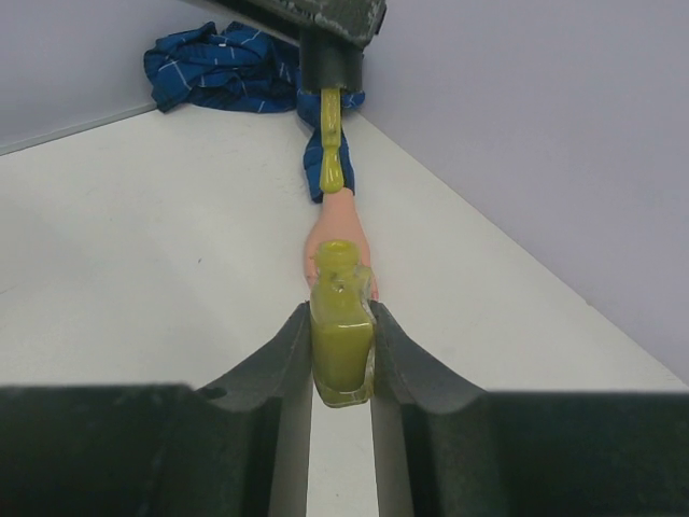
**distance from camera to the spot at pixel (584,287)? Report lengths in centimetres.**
65.4 cm

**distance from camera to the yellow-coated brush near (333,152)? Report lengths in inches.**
4.4 in

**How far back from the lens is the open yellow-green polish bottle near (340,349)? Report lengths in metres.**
0.115 m

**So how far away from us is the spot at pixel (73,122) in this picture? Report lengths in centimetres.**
68.5 cm

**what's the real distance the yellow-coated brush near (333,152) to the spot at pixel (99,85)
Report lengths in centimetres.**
73.3 cm

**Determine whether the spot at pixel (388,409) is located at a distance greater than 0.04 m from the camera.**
yep

